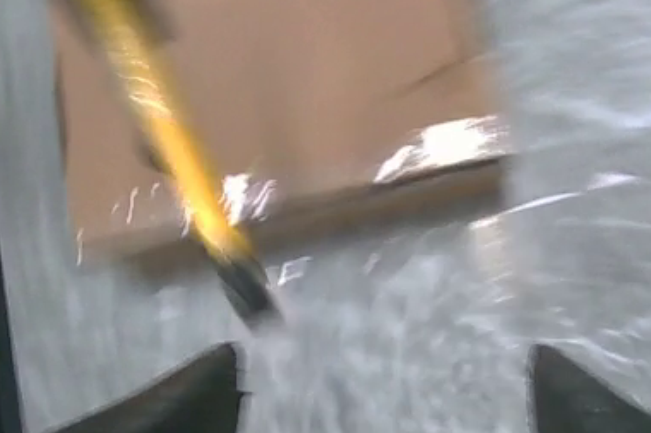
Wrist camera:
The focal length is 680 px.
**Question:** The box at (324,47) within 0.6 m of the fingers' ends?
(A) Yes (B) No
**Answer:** A

